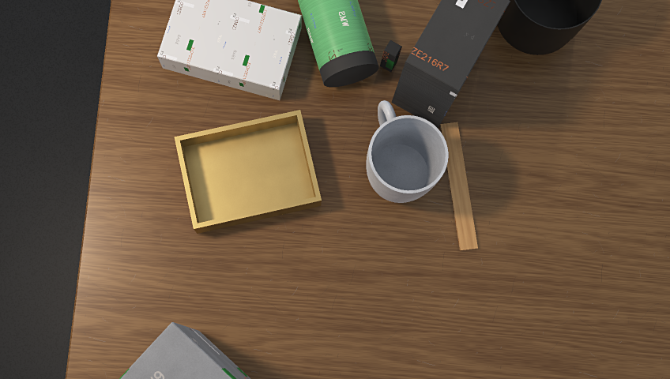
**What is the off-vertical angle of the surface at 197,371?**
90 deg

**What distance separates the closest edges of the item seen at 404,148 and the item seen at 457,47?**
0.019 m

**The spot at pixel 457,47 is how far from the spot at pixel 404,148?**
0.155 m

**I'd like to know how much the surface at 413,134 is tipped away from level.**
86 deg

